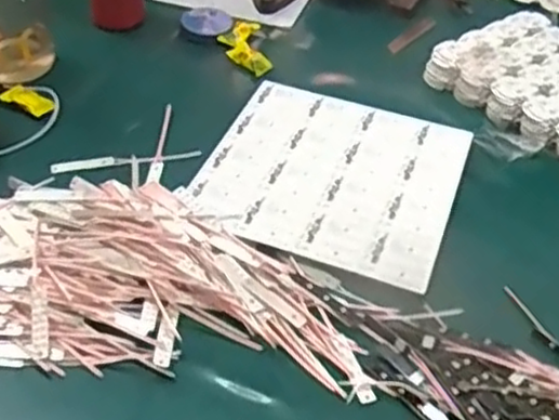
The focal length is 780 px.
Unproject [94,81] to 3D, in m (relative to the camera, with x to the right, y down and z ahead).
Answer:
(-0.203, -0.140, 0.835)

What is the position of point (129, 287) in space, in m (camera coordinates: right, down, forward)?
(-0.120, 0.060, 0.624)

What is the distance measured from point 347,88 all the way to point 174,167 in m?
0.221

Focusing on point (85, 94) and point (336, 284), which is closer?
point (336, 284)

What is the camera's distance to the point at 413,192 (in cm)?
72.4

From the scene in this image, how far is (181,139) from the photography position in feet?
2.532

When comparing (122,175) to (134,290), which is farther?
(122,175)

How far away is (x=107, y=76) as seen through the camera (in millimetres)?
844

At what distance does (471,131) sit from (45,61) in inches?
18.40

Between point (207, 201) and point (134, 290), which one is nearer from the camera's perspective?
point (134, 290)

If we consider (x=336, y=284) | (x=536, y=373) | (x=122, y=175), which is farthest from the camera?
(x=122, y=175)

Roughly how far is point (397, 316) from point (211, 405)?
16.0 cm

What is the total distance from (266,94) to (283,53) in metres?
0.110

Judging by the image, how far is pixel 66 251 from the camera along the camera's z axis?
0.635 m

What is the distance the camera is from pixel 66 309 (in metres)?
0.604

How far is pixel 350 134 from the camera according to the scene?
772mm

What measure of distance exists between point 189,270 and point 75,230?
0.105m

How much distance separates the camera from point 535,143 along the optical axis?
0.789 meters

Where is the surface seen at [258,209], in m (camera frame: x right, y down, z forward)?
(-0.019, -0.002, 0.697)

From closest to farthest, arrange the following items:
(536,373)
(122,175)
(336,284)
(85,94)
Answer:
(536,373) < (336,284) < (122,175) < (85,94)

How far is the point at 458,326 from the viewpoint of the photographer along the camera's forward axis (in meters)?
0.618

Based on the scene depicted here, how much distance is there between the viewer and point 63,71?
856 mm
